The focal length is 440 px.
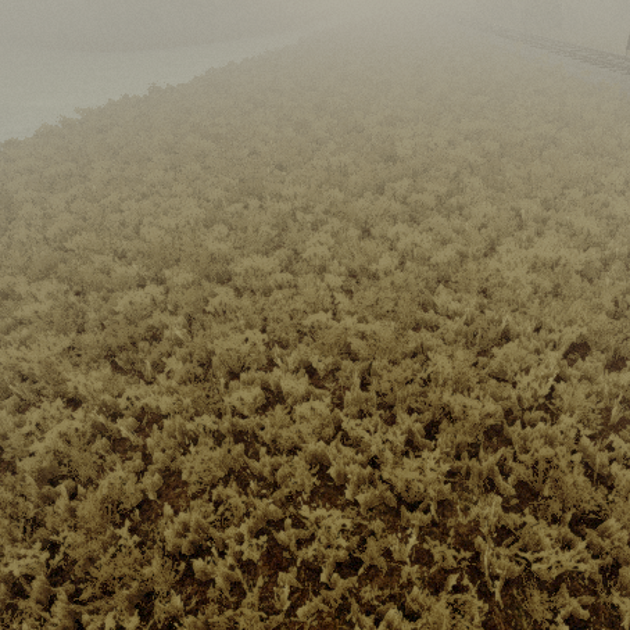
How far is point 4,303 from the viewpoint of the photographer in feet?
28.6

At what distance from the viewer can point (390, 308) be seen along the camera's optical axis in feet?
23.5

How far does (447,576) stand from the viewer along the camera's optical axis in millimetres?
4423

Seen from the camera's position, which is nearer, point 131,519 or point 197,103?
point 131,519

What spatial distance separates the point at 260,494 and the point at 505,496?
2.82 m

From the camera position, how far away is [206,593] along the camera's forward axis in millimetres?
4685

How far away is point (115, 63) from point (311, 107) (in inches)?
1243

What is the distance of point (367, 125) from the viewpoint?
16180 mm

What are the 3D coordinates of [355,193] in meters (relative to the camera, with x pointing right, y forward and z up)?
(1.13, 11.67, 3.25)

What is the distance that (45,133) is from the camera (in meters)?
19.4

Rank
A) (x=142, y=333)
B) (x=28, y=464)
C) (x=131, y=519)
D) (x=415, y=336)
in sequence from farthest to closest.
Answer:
(x=142, y=333)
(x=415, y=336)
(x=28, y=464)
(x=131, y=519)

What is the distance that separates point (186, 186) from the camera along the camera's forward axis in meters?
12.7

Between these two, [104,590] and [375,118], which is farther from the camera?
[375,118]

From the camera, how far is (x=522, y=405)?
5869 mm

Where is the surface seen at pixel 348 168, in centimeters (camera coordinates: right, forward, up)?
(103, 1275, 428)

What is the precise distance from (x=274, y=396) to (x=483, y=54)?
1134 inches

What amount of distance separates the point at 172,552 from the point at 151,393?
7.31 ft

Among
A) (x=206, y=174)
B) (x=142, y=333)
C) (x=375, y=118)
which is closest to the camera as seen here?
(x=142, y=333)

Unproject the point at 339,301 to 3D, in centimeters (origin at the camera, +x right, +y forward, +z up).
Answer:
(49, 831, 26)

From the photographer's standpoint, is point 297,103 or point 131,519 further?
point 297,103
